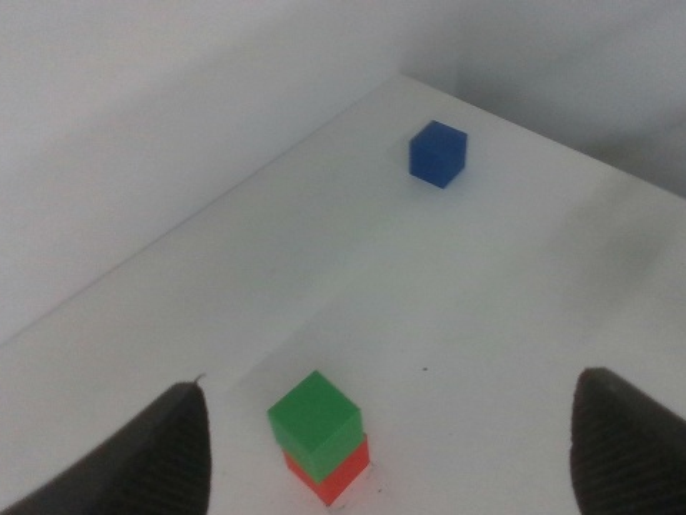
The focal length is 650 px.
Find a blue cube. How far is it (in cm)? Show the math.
Position in the image: (439, 143)
Endpoints: (426, 180), (448, 126)
Apparent size = sqrt((448 - 426)^2 + (180 - 126)^2) = 58 px
True size: about 6.9 cm
Distance from the camera = focal length * true size / apparent size = 650 * 6.9 / 58 = 77.3 cm
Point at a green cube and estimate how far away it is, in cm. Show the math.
Position in the image: (315, 417)
Endpoints: (287, 395), (347, 455)
Apparent size = sqrt((347 - 287)^2 + (455 - 395)^2) = 85 px
True size: about 6.6 cm
Distance from the camera = focal length * true size / apparent size = 650 * 6.6 / 85 = 50.5 cm
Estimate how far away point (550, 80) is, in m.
0.940
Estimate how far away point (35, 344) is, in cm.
67.0
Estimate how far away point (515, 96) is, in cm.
100.4
